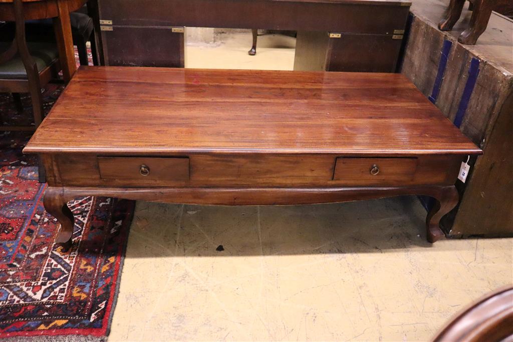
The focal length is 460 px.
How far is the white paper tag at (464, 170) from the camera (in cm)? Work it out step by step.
Edge pixels: (467, 160), (461, 181)
True span ≈ 8.3 cm
Apparent span = √((467 − 461)² + (181 − 160)²) = 22 px
Distance = focal length × true span / apparent span = 460 × 8.3 / 22 = 173.5 cm
